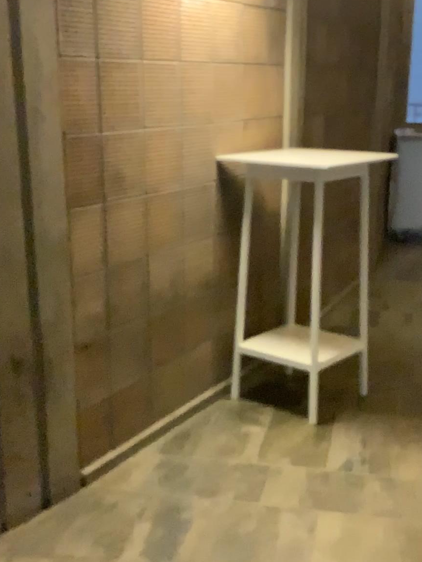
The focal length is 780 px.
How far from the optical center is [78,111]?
2718 mm

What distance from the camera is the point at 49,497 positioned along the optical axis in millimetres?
2831

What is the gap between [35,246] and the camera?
2631 millimetres

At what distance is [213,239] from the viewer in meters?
3.63

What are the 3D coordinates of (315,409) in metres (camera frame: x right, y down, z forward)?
(0.48, 0.59, 3.55)

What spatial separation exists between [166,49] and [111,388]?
52.9 inches

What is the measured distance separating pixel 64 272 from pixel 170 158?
0.73 meters

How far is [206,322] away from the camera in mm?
3670

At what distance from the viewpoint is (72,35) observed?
2.64 metres

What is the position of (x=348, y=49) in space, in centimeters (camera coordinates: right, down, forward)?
(84, -142, 479)

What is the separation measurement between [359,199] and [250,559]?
5.58ft

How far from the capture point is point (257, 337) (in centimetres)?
380

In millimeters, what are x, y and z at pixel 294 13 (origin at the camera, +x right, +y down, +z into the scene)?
(434, -1397, 4102)

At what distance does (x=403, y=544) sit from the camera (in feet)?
8.46

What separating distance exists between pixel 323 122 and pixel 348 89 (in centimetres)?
44

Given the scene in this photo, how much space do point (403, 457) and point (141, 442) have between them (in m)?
1.09

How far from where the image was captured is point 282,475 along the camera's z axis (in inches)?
120

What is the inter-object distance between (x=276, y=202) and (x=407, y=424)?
4.41ft
